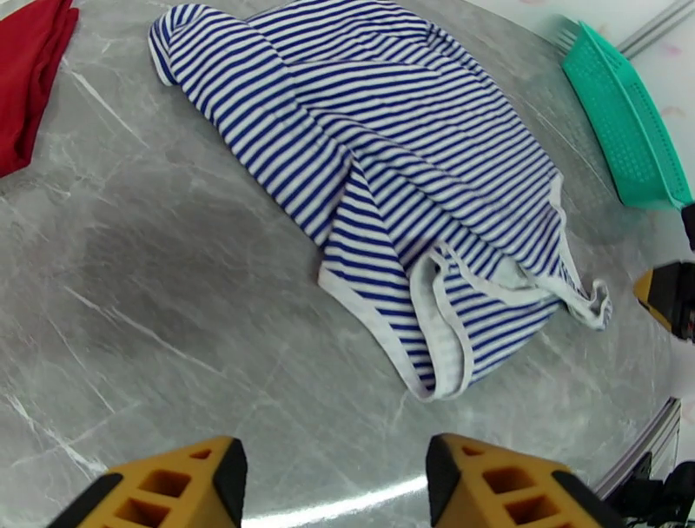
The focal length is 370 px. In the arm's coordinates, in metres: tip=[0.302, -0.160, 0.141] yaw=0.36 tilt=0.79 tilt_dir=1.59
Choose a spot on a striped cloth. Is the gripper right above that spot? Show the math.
Striped cloth: at (370, 125)
Going straight down, the gripper lands at: (272, 401)
Error right in the picture ≈ 0.070 m
Error up in the picture ≈ 0.213 m
Picture right, in the arm's axes = (cos(yaw), sin(yaw)) = (cos(0.36), sin(0.36)) = (0.936, 0.352)
Picture up, in the arm's axes = (-sin(yaw), cos(yaw)) = (-0.352, 0.936)
Move = error right × picture right + error up × picture up = 0.070 × (0.936, 0.352) + 0.213 × (-0.352, 0.936) = (-0.009, 0.224) m
Goal = tip + move = (0.302, -0.160) + (-0.009, 0.224) = (0.293, 0.064) m
Distance to move = √((-0.009)² + 0.224²) = 0.224 m
Lined up (within 0.02 m)? 0.224 ≥ 0.02, so no
